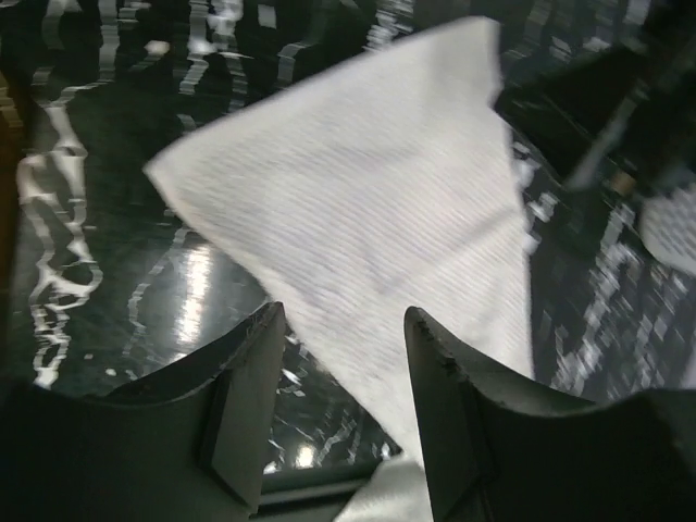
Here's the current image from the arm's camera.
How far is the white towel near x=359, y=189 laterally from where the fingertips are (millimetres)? 7 mm to the right
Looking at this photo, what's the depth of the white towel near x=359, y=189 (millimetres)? roughly 277 mm
